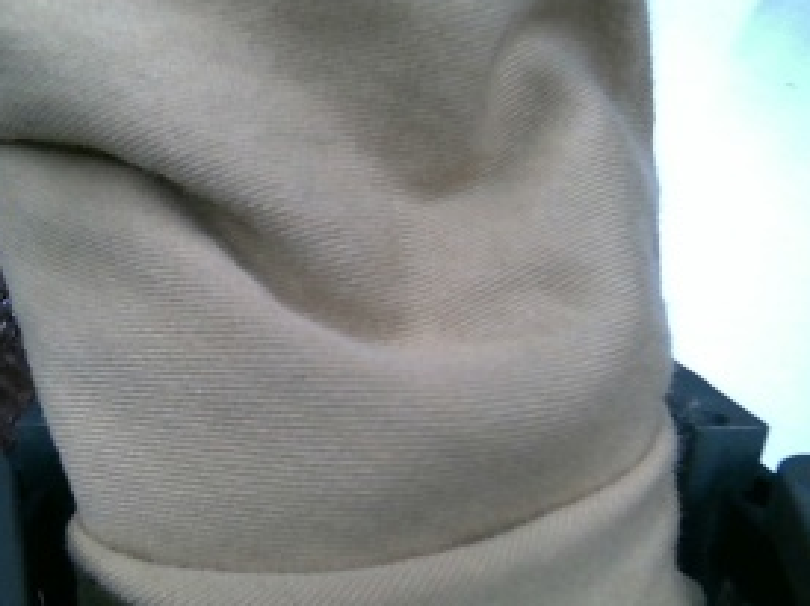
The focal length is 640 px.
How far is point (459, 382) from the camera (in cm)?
6.1
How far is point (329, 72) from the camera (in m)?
0.062
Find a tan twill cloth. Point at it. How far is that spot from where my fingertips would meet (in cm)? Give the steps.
Where the fingertips would meet: pixel (373, 357), depth ~ 11.2 cm
Tan twill cloth: pixel (326, 359), depth ~ 6.1 cm
Forward = object depth - fingertip depth = 6.1 - 11.2 = -5.1 cm
Right of the fingertips ~ -0.9 cm
Down from the fingertips ~ -0.1 cm
Distance = sqrt(forward**2 + right**2 + down**2) = sqrt((-5.1)**2 + (-0.9)**2 + (-0.1)**2) = 5.2 cm
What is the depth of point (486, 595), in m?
0.063
